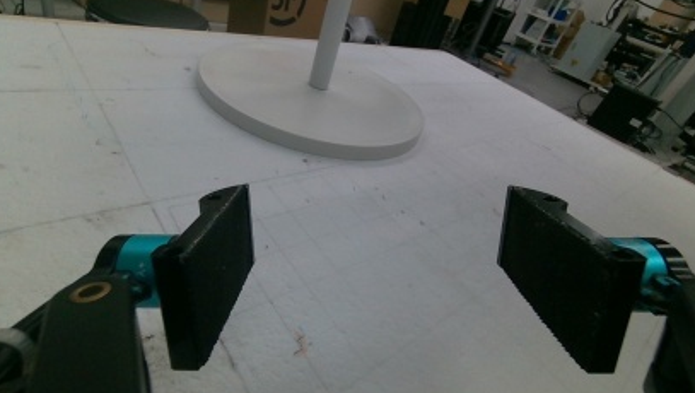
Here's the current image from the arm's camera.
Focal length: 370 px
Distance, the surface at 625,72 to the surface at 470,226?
About 391.5 centimetres
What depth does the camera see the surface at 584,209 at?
About 34.1 centimetres
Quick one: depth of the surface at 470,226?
About 26.1 centimetres
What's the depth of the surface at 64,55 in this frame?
About 28.2 centimetres
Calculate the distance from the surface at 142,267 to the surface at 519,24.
About 454.2 centimetres
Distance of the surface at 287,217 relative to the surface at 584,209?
About 28.3 centimetres
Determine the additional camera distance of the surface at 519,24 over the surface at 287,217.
About 361.3 centimetres
